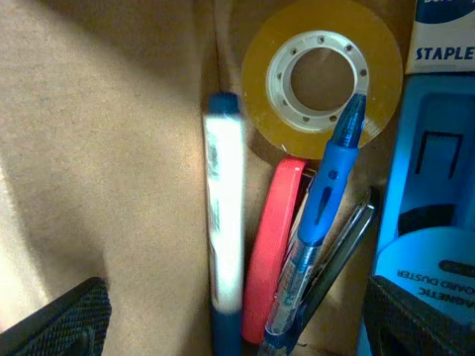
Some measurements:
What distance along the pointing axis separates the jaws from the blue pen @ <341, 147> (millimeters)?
The blue pen @ <341, 147>: 30 mm.
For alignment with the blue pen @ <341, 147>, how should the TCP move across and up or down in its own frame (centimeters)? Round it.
You'd move 3 cm right and 3 cm up.
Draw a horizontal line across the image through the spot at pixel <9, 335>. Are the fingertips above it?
Yes.
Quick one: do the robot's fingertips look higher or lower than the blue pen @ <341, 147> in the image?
The robot's fingertips are lower in the image.
